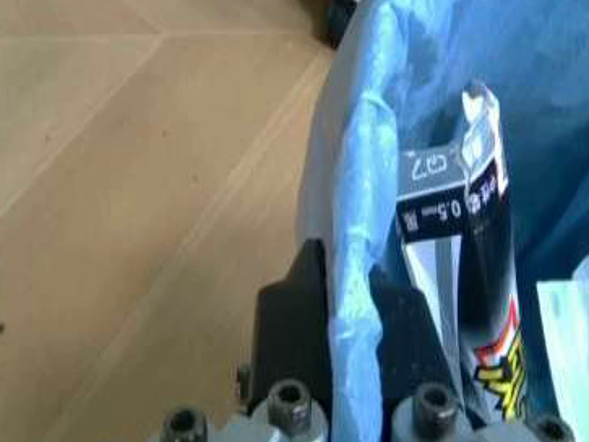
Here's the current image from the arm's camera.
What's the range from the camera to the point at x=85, y=17?
[1] 58.0 centimeters
[2] 255.0 centimeters
[3] 121.6 centimeters
=> 1
Which is closer: the black-and-white wrapper located at x=476, y=244, the point at x=211, y=244?
[1] the black-and-white wrapper located at x=476, y=244
[2] the point at x=211, y=244
=> 1
Which has the larger distance to the camera, the point at x=122, y=176 or the point at x=167, y=10?
[1] the point at x=167, y=10
[2] the point at x=122, y=176
=> 1
Compared with the point at x=145, y=356, is the point at x=141, y=121 farther from the camera?
[1] Yes
[2] No
=> 1
What's the distance to the point at x=59, y=358 from the camera position?
[1] 20.7 centimeters
[2] 41.9 centimeters
[3] 10.2 centimeters
[4] 85.1 centimeters
=> 2
